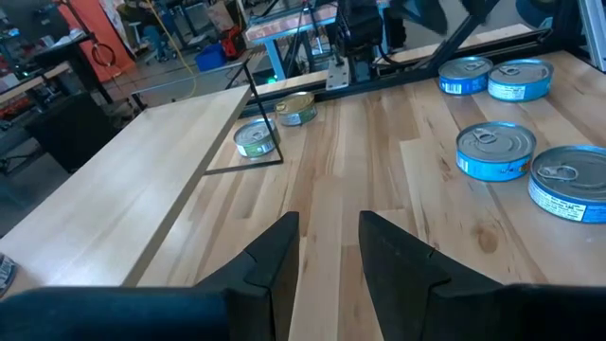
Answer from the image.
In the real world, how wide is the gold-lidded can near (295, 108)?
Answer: 3 inches
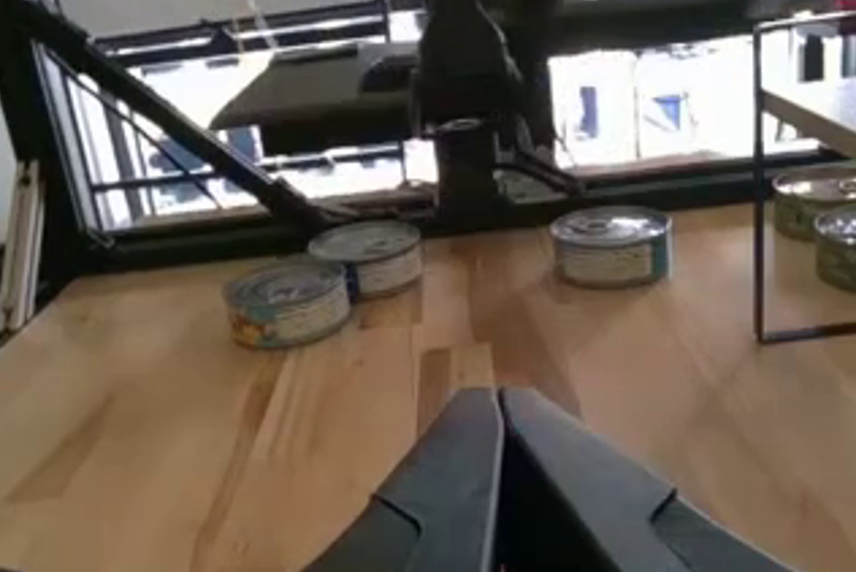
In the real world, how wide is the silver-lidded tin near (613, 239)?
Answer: 3 inches
